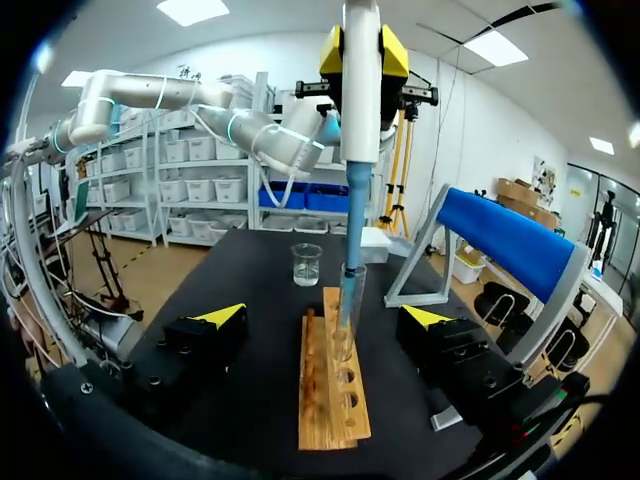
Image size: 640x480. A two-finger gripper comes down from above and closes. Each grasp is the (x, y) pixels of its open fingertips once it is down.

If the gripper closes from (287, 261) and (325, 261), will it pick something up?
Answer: Yes

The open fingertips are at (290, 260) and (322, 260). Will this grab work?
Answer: Yes

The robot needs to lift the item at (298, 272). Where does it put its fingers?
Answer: [[287, 260], [324, 262]]

